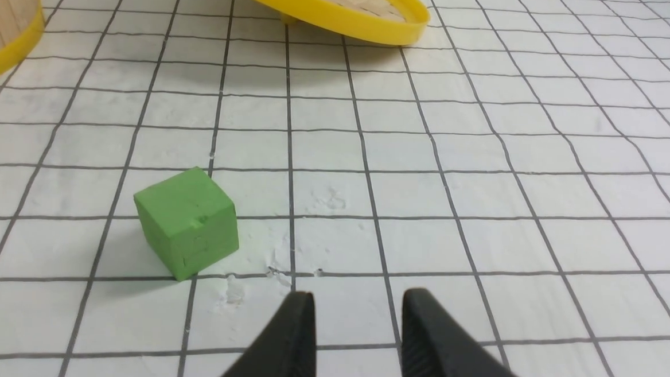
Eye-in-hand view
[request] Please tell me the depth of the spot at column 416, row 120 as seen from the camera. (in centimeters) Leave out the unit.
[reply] 36.7
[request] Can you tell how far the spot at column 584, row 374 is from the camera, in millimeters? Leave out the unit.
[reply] 234
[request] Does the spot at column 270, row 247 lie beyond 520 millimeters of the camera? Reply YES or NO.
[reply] NO
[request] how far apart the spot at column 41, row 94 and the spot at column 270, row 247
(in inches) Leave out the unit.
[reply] 8.0
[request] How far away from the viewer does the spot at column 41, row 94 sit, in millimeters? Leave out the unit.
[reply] 351
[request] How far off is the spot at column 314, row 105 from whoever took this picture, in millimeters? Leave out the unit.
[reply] 370
